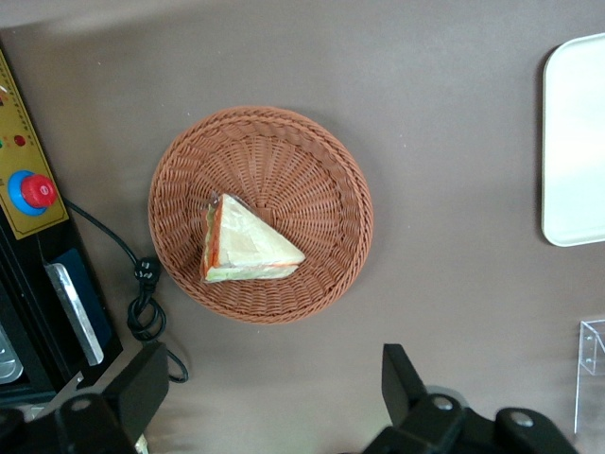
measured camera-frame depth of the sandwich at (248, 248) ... 0.450 m
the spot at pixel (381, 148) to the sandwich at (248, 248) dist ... 0.222 m
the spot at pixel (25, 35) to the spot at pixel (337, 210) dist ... 0.465 m
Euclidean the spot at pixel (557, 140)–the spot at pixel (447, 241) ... 0.189 m
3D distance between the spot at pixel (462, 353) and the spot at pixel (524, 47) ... 0.442 m
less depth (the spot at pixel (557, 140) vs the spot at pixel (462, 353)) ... the spot at pixel (557, 140)
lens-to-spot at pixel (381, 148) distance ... 0.492 m
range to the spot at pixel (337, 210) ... 0.509 m
